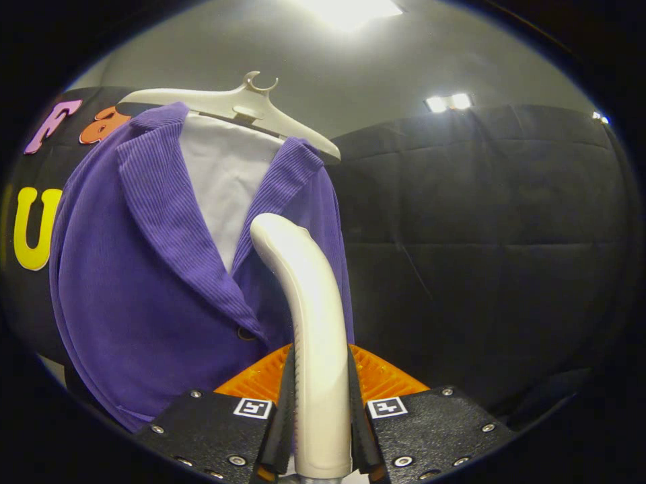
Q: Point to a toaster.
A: No toaster in this image
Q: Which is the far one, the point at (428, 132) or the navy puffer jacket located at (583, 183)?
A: Not in the image
Q: How far away does the dark button sit from the point where this was shot? A rough figure will do. Spell it out.
A: One hundred eighty-four millimetres
Q: In this picture, how far from the camera is the purple corduroy jacket located at (153, 289)? A rough figure will do. Spell it out.
A: One hundred forty-one millimetres
Q: Any white garment steamer in view?
A: Yes
